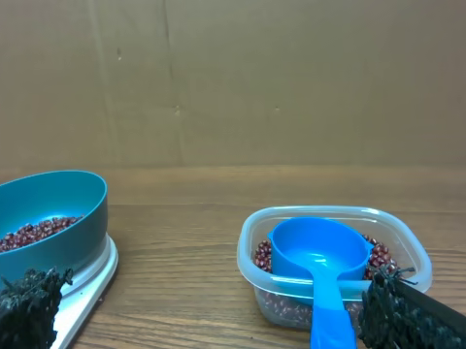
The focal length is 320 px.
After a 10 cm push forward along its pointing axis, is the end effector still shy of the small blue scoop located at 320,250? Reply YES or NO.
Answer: YES
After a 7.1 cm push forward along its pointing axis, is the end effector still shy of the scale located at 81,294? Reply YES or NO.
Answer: YES
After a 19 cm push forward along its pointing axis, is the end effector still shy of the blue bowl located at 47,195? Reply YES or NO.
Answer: YES
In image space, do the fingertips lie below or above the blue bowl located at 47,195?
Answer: below
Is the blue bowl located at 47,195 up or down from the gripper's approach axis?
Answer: down
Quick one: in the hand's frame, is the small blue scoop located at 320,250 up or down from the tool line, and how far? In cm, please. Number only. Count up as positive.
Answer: -13.0
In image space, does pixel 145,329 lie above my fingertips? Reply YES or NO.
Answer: NO
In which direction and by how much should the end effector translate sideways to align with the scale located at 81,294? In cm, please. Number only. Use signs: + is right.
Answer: -13.9
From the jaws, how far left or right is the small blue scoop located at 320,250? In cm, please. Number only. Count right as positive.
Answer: +10.4
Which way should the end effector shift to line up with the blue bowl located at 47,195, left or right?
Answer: left
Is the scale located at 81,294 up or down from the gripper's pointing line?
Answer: down
